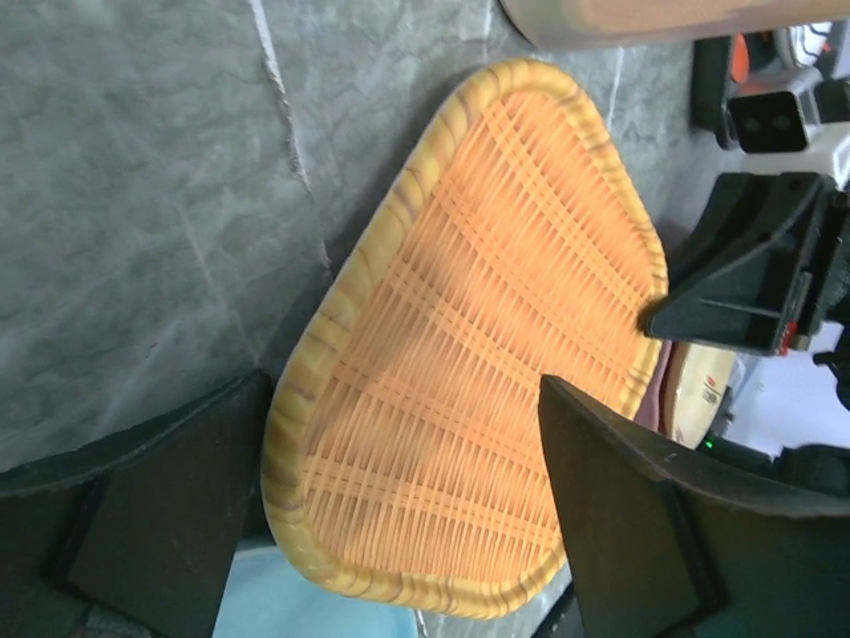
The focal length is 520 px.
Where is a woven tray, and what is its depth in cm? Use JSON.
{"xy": [506, 265], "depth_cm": 19.7}
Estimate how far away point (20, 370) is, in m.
0.110
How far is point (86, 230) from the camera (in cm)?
11.3
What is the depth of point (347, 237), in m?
0.164
